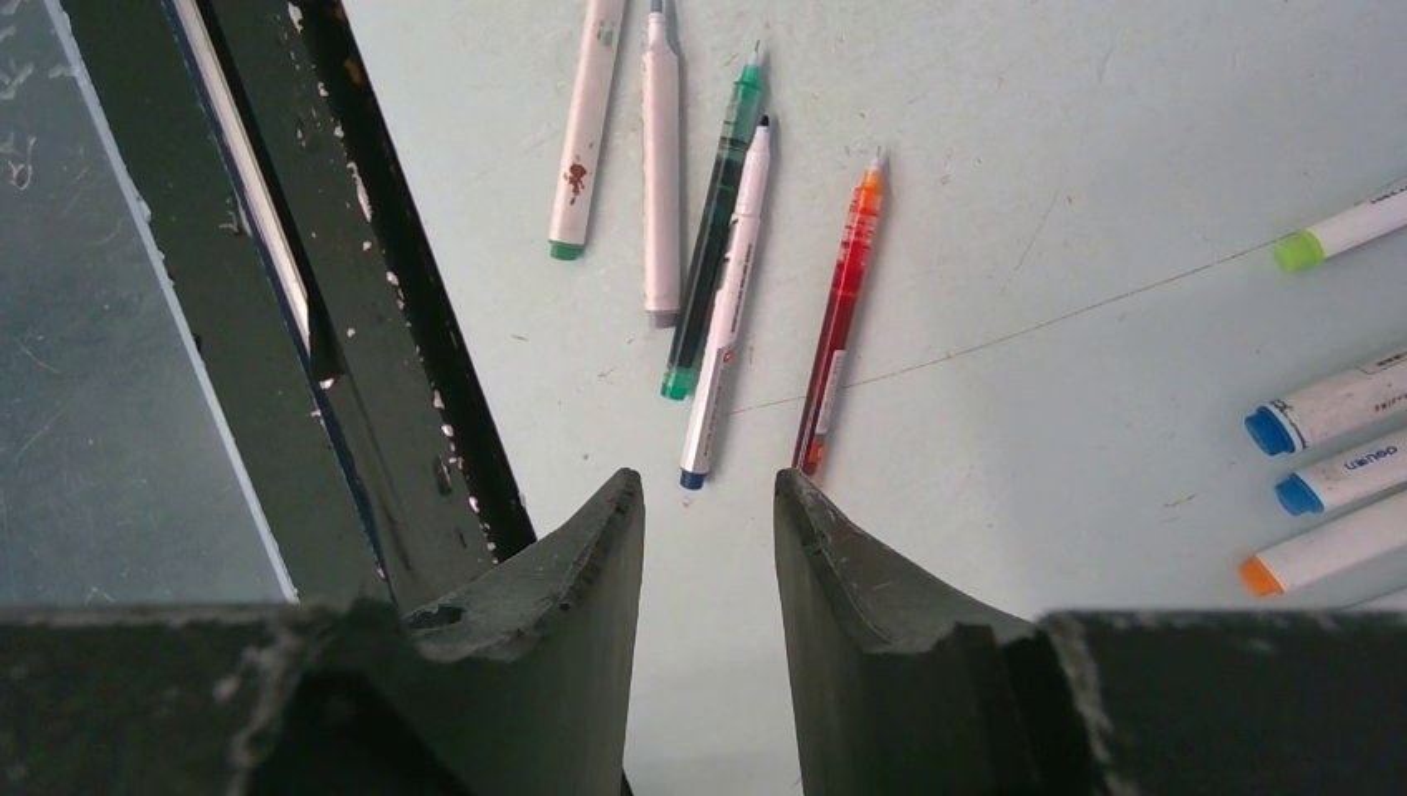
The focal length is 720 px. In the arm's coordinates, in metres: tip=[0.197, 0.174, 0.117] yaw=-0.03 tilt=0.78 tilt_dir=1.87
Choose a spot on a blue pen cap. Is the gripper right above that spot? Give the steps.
Blue pen cap: at (1296, 496)
Going straight down, the gripper lands at: (802, 405)
Gap right in the image ~ 0.145 m
Gap up in the image ~ -0.021 m
Image right, in the arm's axes = (cos(yaw), sin(yaw)) = (cos(-0.03), sin(-0.03)) = (1.000, -0.030)
Image up, in the arm's axes = (-sin(yaw), cos(yaw)) = (0.030, 1.000)
Move = gap right * image right + gap up * image up = 0.145 * (1.000, -0.030) + (-0.021) * (0.030, 1.000) = (0.144, -0.025) m
New position = tip + move = (0.197, 0.174) + (0.144, -0.025) = (0.341, 0.149) m
Distance to move = sqrt(0.144**2 + (-0.025)**2) = 0.146 m
Lined up (within 0.02 m)? 0.146 >= 0.02, so no
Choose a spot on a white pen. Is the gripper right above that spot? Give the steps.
White pen: at (730, 297)
Going straight down, the gripper lands at: (802, 405)
Gap right in the image ~ -0.025 m
Gap up in the image ~ 0.037 m
Image right, in the arm's axes = (cos(yaw), sin(yaw)) = (cos(-0.03), sin(-0.03)) = (1.000, -0.030)
Image up, in the arm's axes = (-sin(yaw), cos(yaw)) = (0.030, 1.000)
Move = gap right * image right + gap up * image up = -0.025 * (1.000, -0.030) + 0.037 * (0.030, 1.000) = (-0.024, 0.038) m
New position = tip + move = (0.197, 0.174) + (-0.024, 0.038) = (0.173, 0.212) m
Distance to move = sqrt((-0.024)**2 + 0.038**2) = 0.045 m
Lined up (within 0.02 m)? 0.045 >= 0.02, so no
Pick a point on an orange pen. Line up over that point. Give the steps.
Orange pen: at (823, 390)
Going straight down, the gripper lands at: (802, 405)
Gap right in the image ~ 0.007 m
Gap up in the image ~ 0.005 m
Image right, in the arm's axes = (cos(yaw), sin(yaw)) = (cos(-0.03), sin(-0.03)) = (1.000, -0.030)
Image up, in the arm's axes = (-sin(yaw), cos(yaw)) = (0.030, 1.000)
Move = gap right * image right + gap up * image up = 0.007 * (1.000, -0.030) + 0.005 * (0.030, 1.000) = (0.007, 0.005) m
New position = tip + move = (0.197, 0.174) + (0.007, 0.005) = (0.204, 0.179) m
Distance to move = sqrt(0.007**2 + 0.005**2) = 0.009 m
Lined up to begin with (within 0.02 m)? 0.009 < 0.02, so yes
